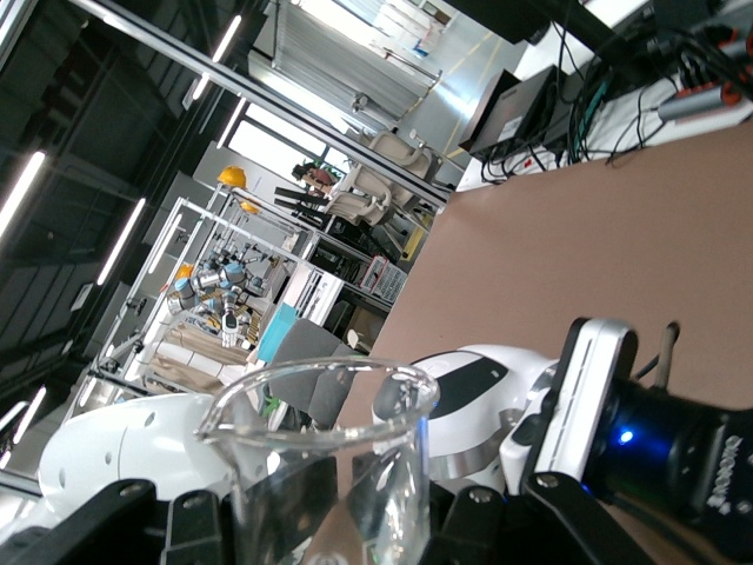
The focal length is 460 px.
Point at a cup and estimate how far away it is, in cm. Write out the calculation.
Pixel: (338, 494)
Endpoints: (226, 461), (427, 461)
Span in pixels = 427 − 226 = 201 px
True span ≈ 4.8 cm
Depth = focal length × true span / span in pixels = 460 × 4.8 / 201 = 11.0 cm
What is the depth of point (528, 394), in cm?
28.7
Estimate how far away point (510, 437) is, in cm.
25.6
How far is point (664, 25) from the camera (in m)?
0.67
